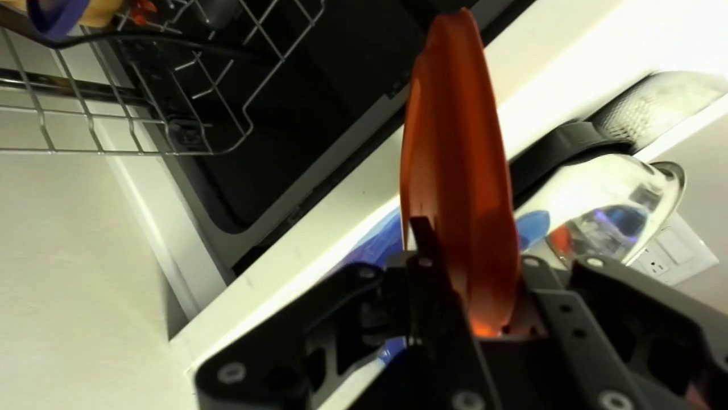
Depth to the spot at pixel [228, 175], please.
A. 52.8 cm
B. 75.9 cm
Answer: A. 52.8 cm
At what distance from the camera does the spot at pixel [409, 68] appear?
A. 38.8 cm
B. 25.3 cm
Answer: A. 38.8 cm
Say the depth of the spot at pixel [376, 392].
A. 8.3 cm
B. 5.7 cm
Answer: A. 8.3 cm
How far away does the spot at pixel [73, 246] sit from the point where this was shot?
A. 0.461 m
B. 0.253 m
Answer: A. 0.461 m
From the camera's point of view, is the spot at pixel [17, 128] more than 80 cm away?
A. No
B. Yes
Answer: A. No
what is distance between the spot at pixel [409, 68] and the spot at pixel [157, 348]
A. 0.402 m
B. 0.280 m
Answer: A. 0.402 m
